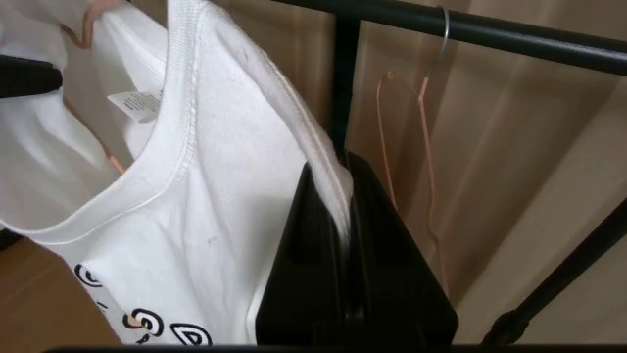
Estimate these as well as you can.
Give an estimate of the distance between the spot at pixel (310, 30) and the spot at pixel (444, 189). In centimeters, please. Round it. ~40 cm
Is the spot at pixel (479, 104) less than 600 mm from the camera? Yes
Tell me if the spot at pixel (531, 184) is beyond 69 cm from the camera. No
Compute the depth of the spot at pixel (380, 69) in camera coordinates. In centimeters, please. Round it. ~56 cm
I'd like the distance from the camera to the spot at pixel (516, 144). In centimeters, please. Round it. ~49 cm
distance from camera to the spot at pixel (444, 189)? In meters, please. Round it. ~0.63 m
